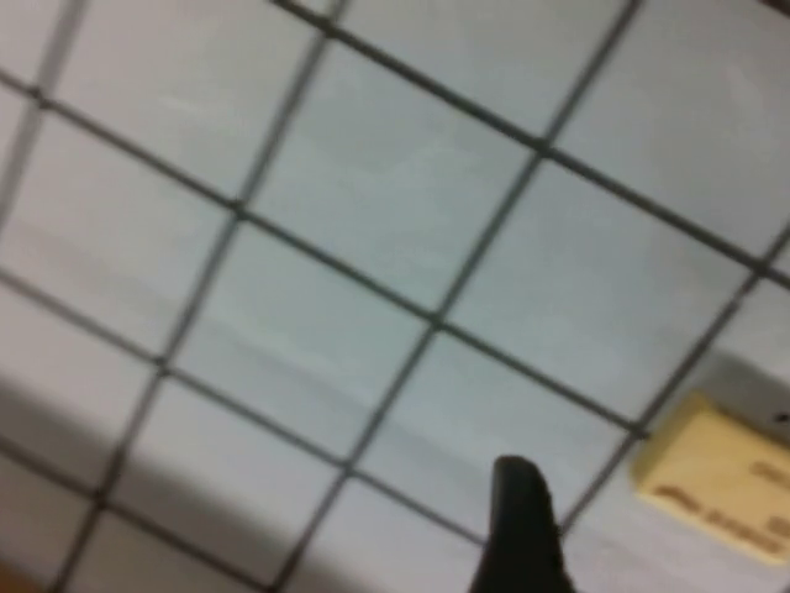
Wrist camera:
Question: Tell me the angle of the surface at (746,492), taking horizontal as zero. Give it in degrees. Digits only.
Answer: 5

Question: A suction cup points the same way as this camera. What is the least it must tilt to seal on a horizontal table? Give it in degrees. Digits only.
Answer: 17

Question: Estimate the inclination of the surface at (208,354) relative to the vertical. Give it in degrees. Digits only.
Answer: 90

